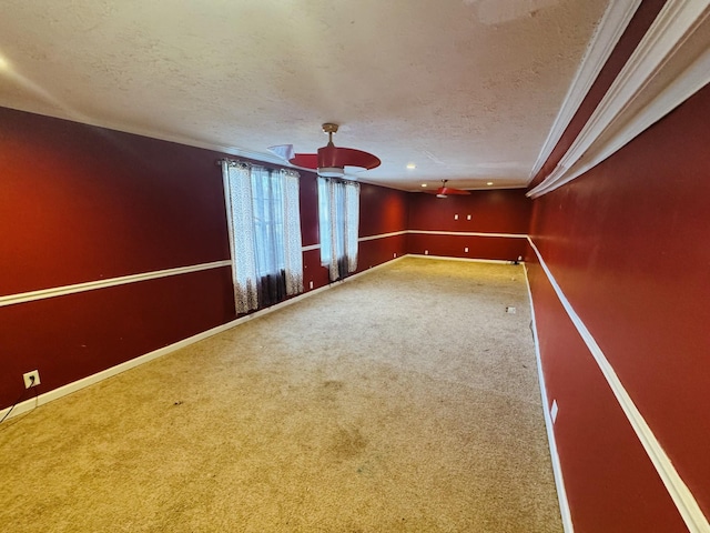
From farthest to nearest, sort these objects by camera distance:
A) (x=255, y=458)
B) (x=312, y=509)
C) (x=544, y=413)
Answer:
(x=544, y=413) > (x=255, y=458) > (x=312, y=509)

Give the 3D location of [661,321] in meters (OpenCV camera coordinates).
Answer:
(0.71, 0.13, 0.69)

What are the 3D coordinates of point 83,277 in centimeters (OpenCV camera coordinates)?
(-216, 8, 239)

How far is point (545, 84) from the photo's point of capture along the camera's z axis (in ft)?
5.08

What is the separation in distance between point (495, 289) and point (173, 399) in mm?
5220

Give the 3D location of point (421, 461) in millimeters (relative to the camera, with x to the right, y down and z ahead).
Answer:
(384, 1133, 1740)

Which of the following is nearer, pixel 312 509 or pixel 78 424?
pixel 312 509

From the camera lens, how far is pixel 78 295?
2.37 meters

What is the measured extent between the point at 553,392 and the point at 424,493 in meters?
1.09

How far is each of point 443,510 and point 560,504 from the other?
0.58 meters

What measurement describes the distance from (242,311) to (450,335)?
8.27 feet

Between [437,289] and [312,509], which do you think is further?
[437,289]

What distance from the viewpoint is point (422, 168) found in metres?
4.45

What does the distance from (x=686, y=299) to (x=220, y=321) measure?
3763 mm

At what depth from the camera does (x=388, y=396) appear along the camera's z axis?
2.35 metres

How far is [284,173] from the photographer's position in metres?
4.04

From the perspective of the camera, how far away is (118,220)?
2.55 meters

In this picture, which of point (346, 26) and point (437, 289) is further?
point (437, 289)

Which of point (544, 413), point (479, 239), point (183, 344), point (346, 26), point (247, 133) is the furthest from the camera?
point (479, 239)

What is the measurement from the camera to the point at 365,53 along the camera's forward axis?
1.28 meters

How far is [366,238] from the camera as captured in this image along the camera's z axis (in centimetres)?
674

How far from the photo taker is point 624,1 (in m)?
0.89

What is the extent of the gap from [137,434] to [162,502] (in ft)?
2.07
